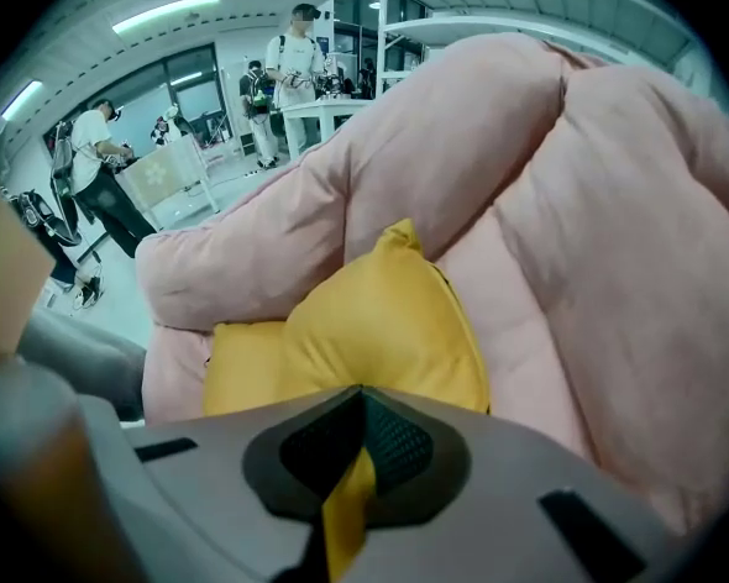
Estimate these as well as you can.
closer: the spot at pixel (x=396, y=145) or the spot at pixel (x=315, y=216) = the spot at pixel (x=396, y=145)
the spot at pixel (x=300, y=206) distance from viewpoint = 19 centimeters
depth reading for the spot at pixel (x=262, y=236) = 21 centimeters
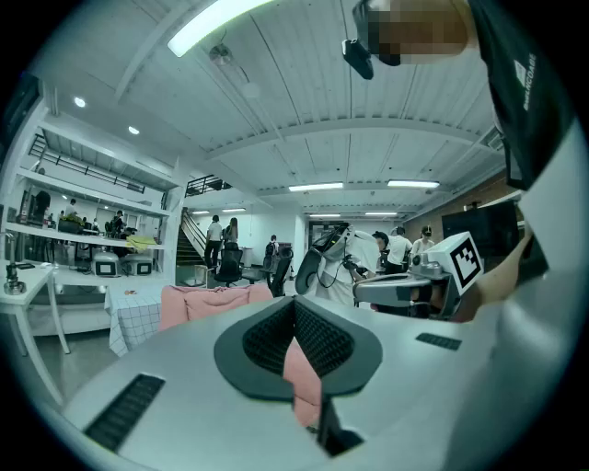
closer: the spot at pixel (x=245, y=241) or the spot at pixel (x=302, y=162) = the spot at pixel (x=302, y=162)
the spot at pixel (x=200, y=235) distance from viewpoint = 403 centimeters
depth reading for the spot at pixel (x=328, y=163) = 235 centimeters
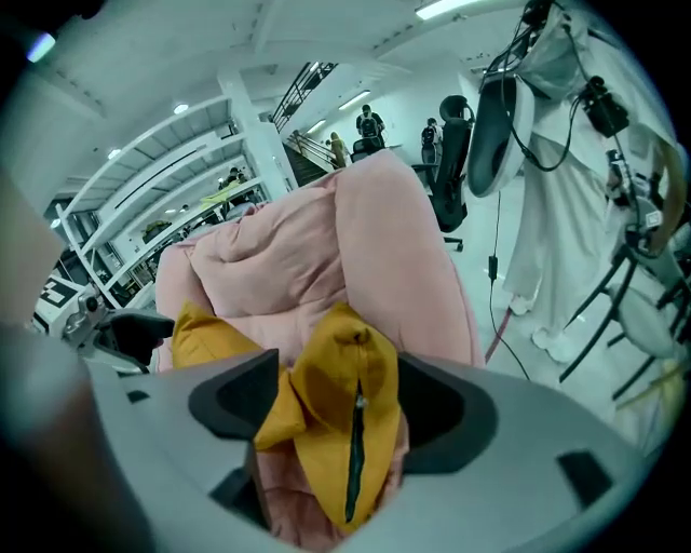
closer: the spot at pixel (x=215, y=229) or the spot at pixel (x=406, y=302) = the spot at pixel (x=406, y=302)
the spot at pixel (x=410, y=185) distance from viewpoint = 19 centimeters
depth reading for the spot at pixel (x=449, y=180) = 79 centimeters
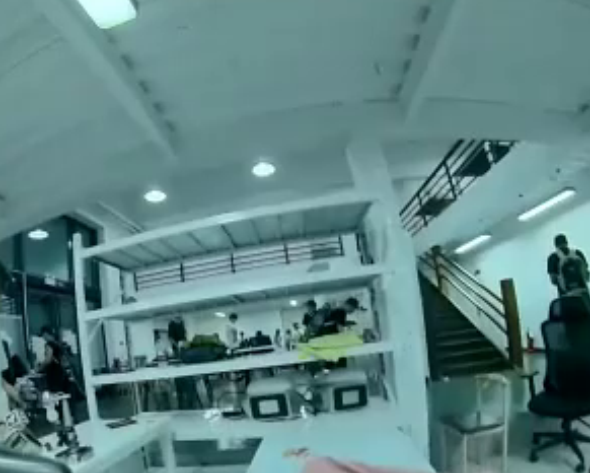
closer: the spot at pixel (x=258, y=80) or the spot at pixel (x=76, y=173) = the spot at pixel (x=258, y=80)
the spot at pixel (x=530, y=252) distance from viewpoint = 363 centimeters
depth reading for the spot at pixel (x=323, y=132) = 237 centimeters
